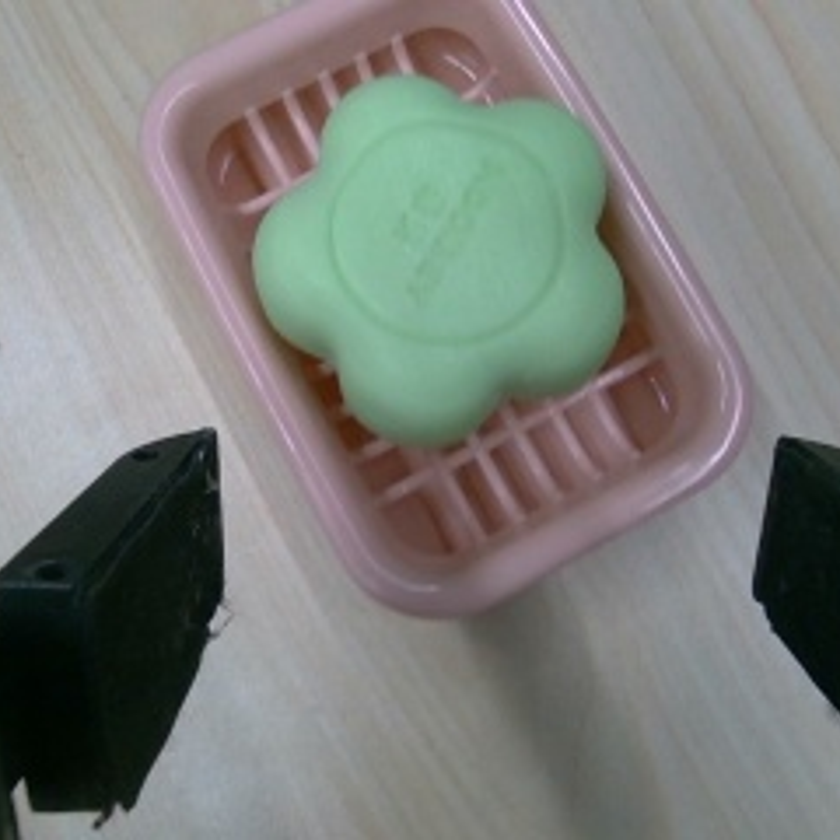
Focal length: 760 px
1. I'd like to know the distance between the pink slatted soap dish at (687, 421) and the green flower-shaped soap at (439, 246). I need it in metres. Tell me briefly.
About 0.060 meters apart.
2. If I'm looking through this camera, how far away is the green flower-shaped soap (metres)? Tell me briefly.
0.126 meters, roughly.
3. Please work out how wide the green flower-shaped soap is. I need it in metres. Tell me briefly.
Around 0.065 meters, I'd say.
